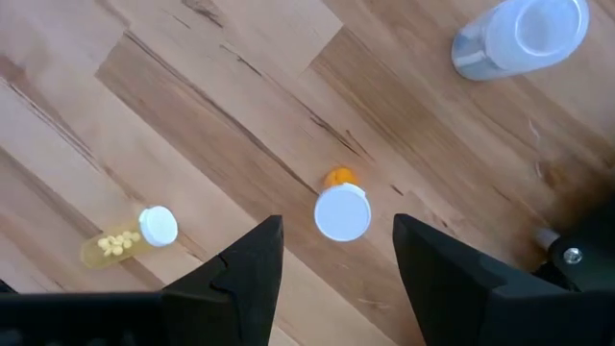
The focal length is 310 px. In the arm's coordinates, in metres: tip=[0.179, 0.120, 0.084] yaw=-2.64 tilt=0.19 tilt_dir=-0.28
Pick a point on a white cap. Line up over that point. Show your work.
White cap: pixel (342, 211)
Where the gripper would land: (346, 196)
Gap right in the picture: about -0.002 m
Gap up in the picture: about -0.008 m
Picture right, in the arm's axes = (cos(yaw), sin(yaw)) = (cos(-2.64), sin(-2.64)) = (-0.877, -0.481)
Picture up, in the arm's axes = (-sin(yaw), cos(yaw)) = (0.481, -0.877)
Move = gap right * picture right + gap up * picture up = -0.002 * (-0.877, -0.481) + (-0.008) * (0.481, -0.877) = (-0.002, 0.008) m
Target = tip + move = (0.179, 0.120) + (-0.002, 0.008) = (0.177, 0.128) m
Length of the move = sqrt((-0.002)^2 + 0.008^2) = 0.008 m
Lined up before the move (within 0.02 m)? 0.008 < 0.02, so yes
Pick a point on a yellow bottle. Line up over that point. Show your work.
Yellow bottle: pixel (130, 238)
Where the gripper would land: (346, 196)
Gap right in the picture: about -0.157 m
Gap up in the picture: about -0.055 m
Picture right, in the arm's axes = (cos(yaw), sin(yaw)) = (cos(-2.64), sin(-2.64)) = (-0.877, -0.481)
Picture up, in the arm's axes = (-sin(yaw), cos(yaw)) = (0.481, -0.877)
Move = gap right * picture right + gap up * picture up = -0.157 * (-0.877, -0.481) + (-0.055) * (0.481, -0.877) = (0.111, 0.124) m
Target = tip + move = (0.179, 0.120) + (0.111, 0.124) = (0.290, 0.244) m
Length of the move = sqrt(0.111^2 + 0.124^2) = 0.166 m
Lined up before the move (within 0.02 m)? 0.166 >= 0.02, so no
